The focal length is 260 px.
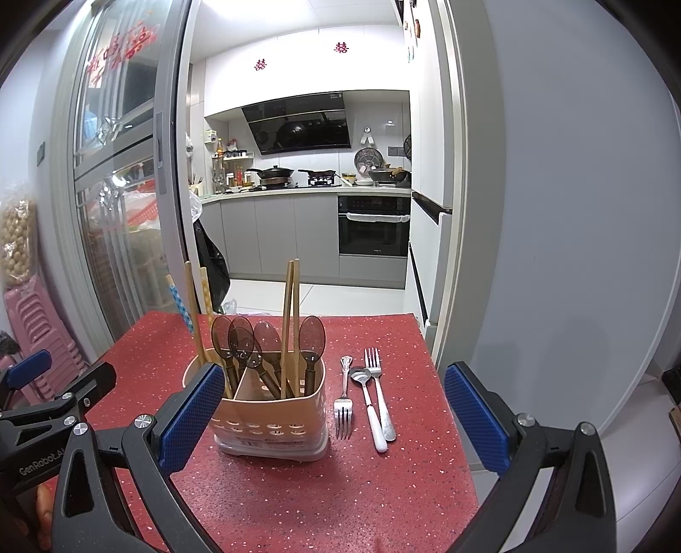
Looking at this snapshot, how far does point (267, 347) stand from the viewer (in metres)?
0.300

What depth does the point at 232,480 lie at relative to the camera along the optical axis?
0.250 m

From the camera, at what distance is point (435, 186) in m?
0.576

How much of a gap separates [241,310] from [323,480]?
5.514ft

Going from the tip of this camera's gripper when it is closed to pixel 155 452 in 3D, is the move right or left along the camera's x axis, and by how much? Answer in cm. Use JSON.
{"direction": "left", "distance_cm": 5.3}

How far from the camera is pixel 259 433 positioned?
25.8 centimetres

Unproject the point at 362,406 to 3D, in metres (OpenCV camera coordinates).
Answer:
(0.044, 0.177, 0.374)

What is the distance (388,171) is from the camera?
178.3 cm

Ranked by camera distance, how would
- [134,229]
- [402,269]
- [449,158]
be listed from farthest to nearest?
[402,269], [134,229], [449,158]

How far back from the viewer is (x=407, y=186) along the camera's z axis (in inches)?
70.99

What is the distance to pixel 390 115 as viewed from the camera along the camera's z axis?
1.895m

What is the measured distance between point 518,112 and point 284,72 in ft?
6.883

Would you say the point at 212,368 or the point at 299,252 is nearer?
the point at 212,368

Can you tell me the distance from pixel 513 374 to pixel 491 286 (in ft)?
0.777

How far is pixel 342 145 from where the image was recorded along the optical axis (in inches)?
82.27

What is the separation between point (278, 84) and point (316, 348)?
2.233 m

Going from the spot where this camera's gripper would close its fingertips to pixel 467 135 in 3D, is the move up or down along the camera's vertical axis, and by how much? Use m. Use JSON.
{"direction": "up", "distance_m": 0.273}

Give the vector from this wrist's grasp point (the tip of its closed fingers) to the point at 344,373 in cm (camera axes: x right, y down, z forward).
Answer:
(1.9, 10.6, 30.9)

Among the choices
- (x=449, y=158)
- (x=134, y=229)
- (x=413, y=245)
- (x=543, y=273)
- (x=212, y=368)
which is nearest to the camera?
(x=212, y=368)

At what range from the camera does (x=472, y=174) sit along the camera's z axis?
0.333m

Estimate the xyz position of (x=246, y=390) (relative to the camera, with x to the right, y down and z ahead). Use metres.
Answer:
(-0.097, 0.111, 0.267)

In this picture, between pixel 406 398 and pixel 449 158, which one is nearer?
pixel 406 398

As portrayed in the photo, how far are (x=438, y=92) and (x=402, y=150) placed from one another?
182.6 cm

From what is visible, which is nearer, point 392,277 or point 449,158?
point 449,158

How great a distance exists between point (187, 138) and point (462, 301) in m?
2.582

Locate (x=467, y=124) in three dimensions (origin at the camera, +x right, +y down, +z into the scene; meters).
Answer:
(0.202, -0.252, 0.299)

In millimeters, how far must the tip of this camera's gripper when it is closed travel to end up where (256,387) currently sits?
196
